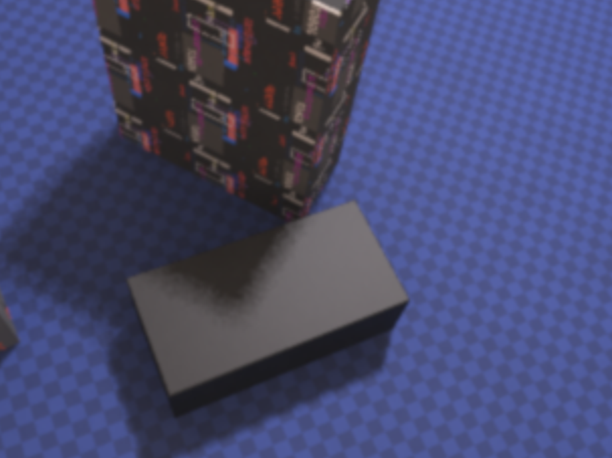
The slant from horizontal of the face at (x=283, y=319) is 0 degrees.
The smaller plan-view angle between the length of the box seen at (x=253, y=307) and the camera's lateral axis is 24 degrees.
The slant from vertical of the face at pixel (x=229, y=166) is 0 degrees.
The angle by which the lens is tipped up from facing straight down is 29 degrees.
